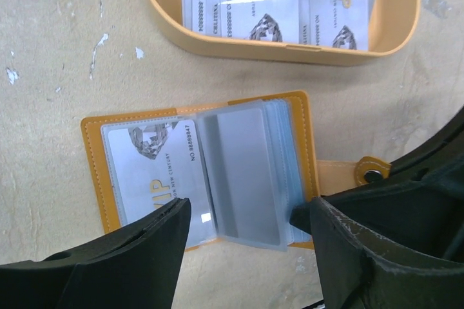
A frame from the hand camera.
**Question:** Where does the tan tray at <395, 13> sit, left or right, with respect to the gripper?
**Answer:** right

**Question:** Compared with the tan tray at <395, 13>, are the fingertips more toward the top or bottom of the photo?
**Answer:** bottom

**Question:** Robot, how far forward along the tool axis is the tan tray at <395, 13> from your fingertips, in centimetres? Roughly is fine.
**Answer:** around 15 cm

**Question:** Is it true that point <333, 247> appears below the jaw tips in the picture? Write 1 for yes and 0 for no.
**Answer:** 1

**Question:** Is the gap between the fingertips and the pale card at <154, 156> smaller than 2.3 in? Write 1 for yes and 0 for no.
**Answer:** 0

